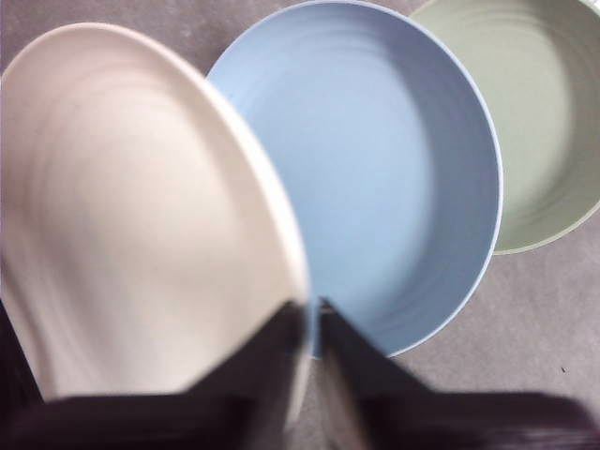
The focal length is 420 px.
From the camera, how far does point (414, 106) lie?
9.04 inches

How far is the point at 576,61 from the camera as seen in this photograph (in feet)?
0.964

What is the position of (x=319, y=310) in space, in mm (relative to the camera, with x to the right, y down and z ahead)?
(3, 24, 119)

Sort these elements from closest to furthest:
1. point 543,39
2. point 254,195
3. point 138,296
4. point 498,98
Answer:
point 254,195 → point 138,296 → point 543,39 → point 498,98

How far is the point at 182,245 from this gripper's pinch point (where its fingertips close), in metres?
0.062

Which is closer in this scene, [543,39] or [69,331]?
[69,331]

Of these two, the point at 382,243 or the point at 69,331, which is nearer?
the point at 69,331

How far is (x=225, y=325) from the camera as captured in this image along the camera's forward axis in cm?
16.3

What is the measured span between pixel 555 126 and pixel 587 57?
49 mm

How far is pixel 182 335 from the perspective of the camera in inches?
6.80

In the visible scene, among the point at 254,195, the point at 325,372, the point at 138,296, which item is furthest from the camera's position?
the point at 138,296

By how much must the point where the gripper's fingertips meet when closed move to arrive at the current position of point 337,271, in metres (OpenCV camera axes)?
(0.019, 0.002, 0.133)

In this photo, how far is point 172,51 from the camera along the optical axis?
1.221 ft

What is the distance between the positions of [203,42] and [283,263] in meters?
0.314

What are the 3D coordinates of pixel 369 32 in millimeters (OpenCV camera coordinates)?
(33, -103, 227)

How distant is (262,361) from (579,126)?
310mm

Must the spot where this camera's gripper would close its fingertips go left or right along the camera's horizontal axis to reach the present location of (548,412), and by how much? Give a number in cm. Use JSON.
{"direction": "right", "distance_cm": 3.0}

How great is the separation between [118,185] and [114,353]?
77 mm

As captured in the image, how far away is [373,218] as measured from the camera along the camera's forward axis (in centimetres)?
25.2

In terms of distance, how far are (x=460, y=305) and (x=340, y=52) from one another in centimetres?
15.3

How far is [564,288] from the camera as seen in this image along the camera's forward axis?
45.2 cm

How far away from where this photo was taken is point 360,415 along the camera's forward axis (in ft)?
0.225

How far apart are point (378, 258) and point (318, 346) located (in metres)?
0.147

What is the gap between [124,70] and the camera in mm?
150

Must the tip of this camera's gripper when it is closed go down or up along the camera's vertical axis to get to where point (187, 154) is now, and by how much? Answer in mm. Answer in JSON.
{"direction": "up", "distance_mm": 53}

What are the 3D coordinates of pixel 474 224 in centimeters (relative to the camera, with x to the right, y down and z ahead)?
(8.2, 0.0, 20.8)

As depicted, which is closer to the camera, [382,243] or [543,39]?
[382,243]
